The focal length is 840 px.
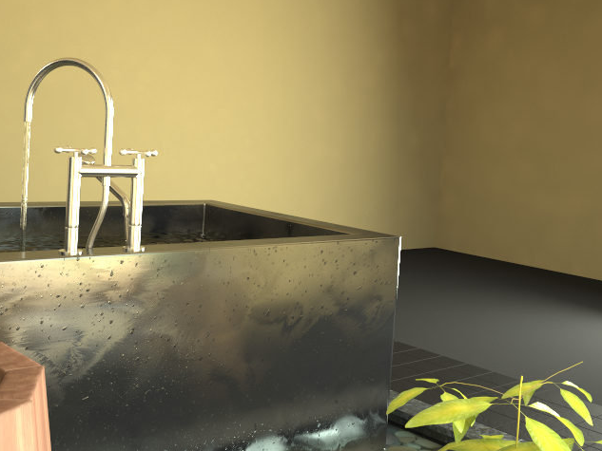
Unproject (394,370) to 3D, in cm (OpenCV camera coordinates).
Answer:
(42, 66, 384)

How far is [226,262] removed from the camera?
2.26 meters

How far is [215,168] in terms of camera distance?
626cm

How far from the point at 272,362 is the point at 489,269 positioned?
4769 millimetres

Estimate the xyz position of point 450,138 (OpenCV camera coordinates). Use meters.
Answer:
(1.40, -0.82, 7.79)

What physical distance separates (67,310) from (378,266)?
101 cm

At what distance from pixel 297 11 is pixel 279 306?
15.0 feet

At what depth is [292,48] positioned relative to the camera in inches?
259

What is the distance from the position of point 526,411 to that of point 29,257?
2.19 m

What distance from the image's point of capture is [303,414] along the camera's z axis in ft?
8.25

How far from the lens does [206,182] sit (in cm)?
623

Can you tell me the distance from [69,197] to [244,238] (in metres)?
1.23

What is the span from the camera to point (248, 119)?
6.39 metres

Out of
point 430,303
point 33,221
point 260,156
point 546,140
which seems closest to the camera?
point 33,221

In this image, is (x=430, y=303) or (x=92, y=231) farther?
(x=430, y=303)

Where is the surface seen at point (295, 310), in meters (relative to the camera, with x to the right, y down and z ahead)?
(-0.01, 0.24, 2.44)

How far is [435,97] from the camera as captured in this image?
25.3ft

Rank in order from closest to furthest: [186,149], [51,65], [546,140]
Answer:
[51,65] → [186,149] → [546,140]

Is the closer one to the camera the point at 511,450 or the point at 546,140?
the point at 511,450

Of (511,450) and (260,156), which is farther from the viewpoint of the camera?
(260,156)

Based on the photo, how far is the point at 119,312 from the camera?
6.80 feet

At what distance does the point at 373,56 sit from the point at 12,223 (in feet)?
15.6

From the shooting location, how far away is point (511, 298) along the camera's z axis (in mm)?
5688
